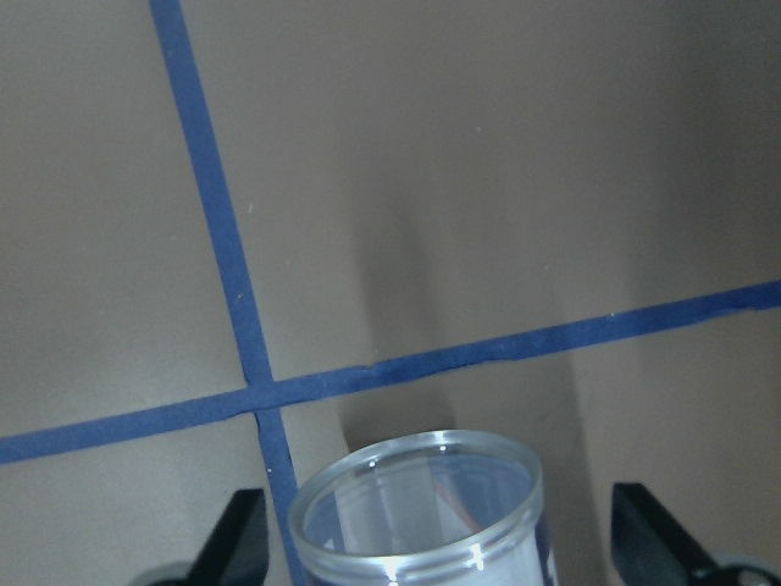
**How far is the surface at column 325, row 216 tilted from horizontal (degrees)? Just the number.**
0

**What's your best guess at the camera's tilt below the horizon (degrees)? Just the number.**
83

